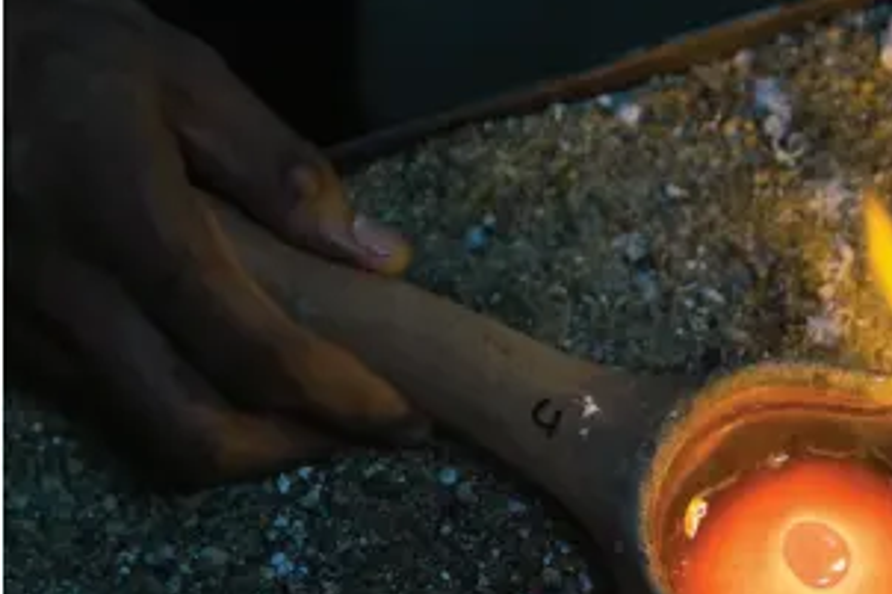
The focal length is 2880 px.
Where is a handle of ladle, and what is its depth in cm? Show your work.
Pixel: (471, 373)
Endpoints: (205, 202), (630, 456)
Apparent size = √((630 - 205)² + (456 - 202)²) = 495 px
Real size ≈ 10.9 cm
Depth = focal length · real size / apparent size = 2880 · 10.9 / 495 = 63.4 cm
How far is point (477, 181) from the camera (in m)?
0.685
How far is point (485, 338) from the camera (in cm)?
63.7
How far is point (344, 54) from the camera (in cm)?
73.8
